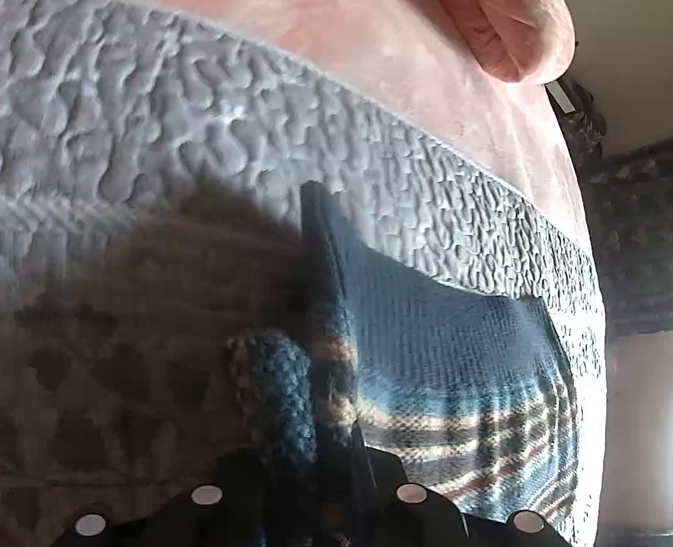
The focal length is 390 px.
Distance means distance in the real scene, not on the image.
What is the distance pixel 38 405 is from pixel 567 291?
660 mm

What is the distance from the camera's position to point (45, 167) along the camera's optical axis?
13.1cm

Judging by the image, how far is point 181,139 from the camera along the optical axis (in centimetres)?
18.0

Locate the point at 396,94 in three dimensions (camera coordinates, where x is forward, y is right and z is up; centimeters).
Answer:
(33.3, 5.8, 16.9)

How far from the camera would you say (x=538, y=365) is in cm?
35.0

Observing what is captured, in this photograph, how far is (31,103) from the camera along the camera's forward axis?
12.8 cm

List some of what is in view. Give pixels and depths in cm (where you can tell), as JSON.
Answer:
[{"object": "knitted garment", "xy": [458, 371], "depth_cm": 25.1}, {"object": "rolled pink pillow", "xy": [496, 0]}, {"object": "grey quilted bedspread", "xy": [55, 114], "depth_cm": 13.7}]

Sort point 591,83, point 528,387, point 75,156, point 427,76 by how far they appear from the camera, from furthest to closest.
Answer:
point 591,83
point 427,76
point 528,387
point 75,156

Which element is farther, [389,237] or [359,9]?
[359,9]

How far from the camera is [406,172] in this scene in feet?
1.009

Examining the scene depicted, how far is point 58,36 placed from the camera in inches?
5.47

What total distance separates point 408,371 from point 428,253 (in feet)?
0.388

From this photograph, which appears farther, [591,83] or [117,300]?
[591,83]

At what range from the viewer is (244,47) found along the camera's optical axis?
0.224m

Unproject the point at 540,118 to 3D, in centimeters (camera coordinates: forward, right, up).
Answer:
(72.2, 45.2, 35.4)

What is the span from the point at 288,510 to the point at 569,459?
0.455m

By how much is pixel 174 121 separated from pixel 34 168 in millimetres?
77

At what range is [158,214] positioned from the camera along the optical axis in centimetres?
16.5
